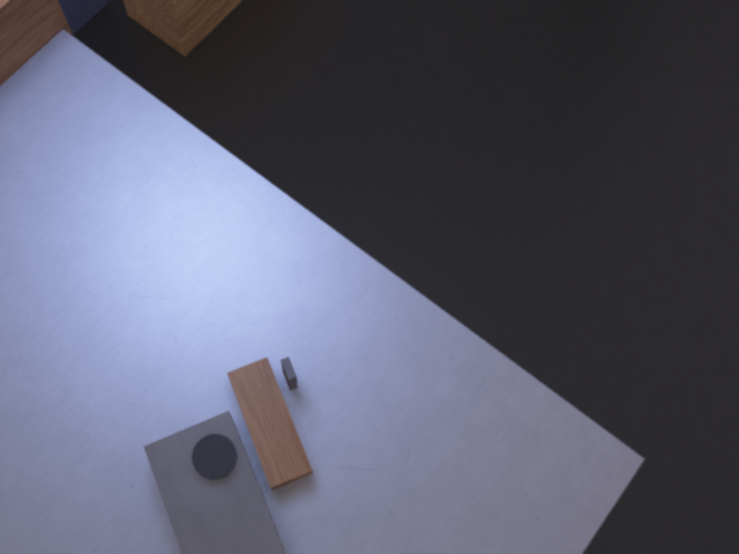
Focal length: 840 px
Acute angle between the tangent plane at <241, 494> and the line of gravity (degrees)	90°
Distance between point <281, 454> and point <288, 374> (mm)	96 mm
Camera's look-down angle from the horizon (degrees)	70°
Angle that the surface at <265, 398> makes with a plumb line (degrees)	90°
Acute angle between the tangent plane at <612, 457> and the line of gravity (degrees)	90°
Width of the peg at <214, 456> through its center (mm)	52 mm
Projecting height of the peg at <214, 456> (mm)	7 mm
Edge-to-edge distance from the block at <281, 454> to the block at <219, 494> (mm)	11 mm
